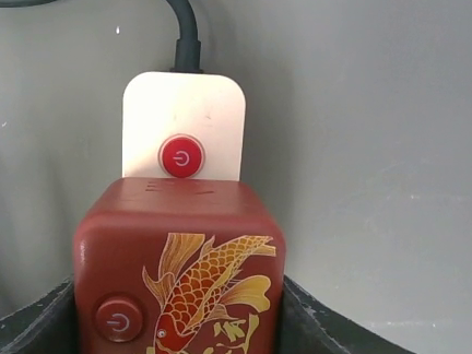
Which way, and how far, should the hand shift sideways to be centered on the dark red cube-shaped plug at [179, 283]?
Should be 1 mm right.
